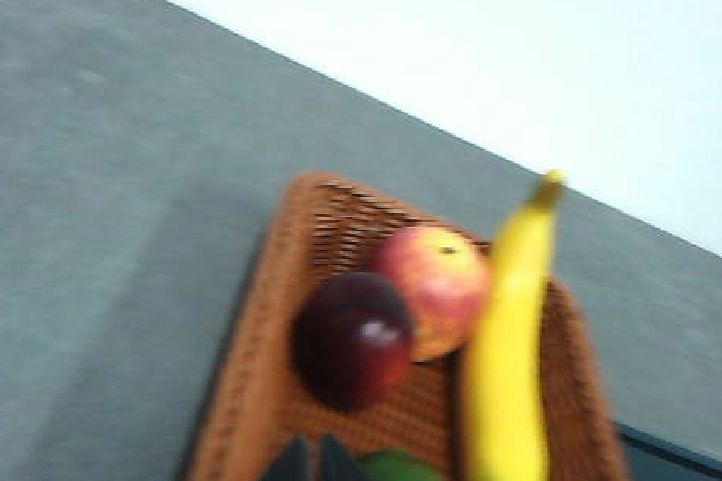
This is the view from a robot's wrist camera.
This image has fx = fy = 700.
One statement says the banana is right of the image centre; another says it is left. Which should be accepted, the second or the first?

the first

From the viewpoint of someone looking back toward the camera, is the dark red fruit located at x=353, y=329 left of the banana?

no

